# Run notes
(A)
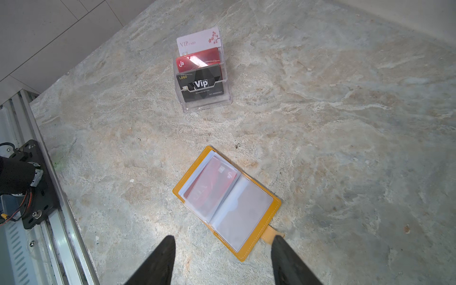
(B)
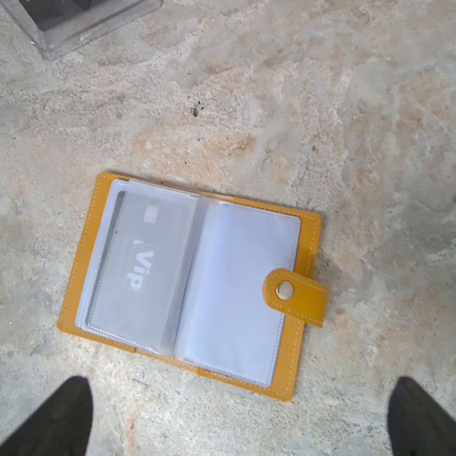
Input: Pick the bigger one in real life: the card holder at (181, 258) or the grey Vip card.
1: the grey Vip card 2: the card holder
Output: 2: the card holder
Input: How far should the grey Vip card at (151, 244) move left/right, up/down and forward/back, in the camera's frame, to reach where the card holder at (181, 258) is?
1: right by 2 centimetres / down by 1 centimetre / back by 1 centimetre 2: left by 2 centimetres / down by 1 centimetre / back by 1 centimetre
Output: 1: right by 2 centimetres / down by 1 centimetre / back by 1 centimetre
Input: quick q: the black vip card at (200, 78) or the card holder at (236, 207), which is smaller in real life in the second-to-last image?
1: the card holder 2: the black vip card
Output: 2: the black vip card
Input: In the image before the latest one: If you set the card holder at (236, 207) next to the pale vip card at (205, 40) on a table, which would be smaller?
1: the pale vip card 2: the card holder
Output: 1: the pale vip card
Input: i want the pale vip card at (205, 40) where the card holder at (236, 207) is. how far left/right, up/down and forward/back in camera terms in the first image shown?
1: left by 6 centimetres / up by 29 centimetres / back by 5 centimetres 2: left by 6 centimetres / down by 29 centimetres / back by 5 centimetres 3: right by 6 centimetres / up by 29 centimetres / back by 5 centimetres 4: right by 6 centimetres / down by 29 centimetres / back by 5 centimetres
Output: 4: right by 6 centimetres / down by 29 centimetres / back by 5 centimetres
